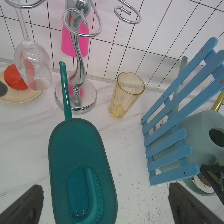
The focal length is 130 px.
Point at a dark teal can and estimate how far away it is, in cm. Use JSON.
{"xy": [80, 159], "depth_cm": 19.8}
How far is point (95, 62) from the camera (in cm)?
50.6
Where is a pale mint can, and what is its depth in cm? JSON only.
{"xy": [201, 134], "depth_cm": 26.6}
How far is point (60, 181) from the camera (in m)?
0.18
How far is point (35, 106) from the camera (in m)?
0.42
